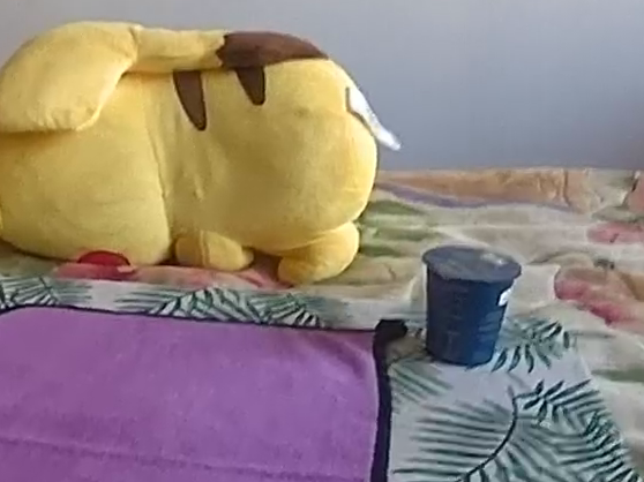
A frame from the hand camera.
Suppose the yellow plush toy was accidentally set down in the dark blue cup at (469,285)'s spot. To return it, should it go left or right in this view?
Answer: left
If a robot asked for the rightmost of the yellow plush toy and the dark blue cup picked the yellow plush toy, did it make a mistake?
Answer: yes
